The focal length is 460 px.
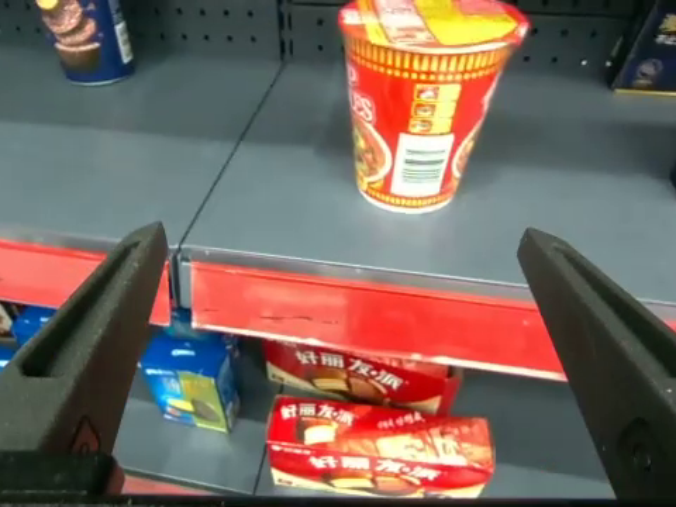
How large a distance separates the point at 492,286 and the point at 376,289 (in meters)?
0.06

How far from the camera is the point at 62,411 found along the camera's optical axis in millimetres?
69

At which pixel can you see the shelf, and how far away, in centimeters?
(49,155), 34.2 centimeters

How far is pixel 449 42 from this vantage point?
22.6cm

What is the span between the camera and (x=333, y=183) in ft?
1.06

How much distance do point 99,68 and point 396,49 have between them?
0.33 meters

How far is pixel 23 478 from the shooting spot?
2.30 inches

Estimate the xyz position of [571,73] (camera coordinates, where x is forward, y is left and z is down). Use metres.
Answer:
(0.469, -0.228, -0.176)

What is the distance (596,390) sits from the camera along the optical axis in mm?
95

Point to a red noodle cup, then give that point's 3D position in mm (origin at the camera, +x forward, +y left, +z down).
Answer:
(424, 97), at (238, -43, -79)

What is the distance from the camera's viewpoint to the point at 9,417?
67mm

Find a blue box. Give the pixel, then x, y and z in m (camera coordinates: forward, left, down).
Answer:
(192, 387), at (0.550, 0.175, 0.161)

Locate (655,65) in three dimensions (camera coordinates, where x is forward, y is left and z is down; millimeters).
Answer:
(424, -278, -165)

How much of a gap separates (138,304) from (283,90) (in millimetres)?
363

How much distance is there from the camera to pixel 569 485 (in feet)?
1.91

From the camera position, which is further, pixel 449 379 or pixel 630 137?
pixel 449 379

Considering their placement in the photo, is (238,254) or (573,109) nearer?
(238,254)

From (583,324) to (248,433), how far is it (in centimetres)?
58.7

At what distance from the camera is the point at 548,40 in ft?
1.52

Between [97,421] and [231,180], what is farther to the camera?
[231,180]
